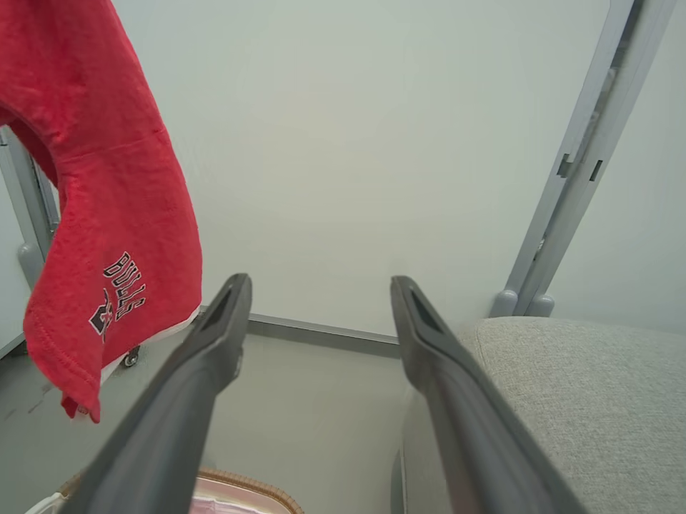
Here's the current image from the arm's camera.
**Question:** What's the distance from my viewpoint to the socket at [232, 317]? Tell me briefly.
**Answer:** This image doesn't seem to have a socket in it.

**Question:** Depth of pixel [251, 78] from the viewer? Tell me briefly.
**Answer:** Close to 0.57 metres.

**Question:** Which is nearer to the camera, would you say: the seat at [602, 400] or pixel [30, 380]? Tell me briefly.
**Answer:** Pretty sure it's the seat at [602, 400].

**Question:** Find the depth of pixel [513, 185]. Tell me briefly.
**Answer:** About 0.63 metres.

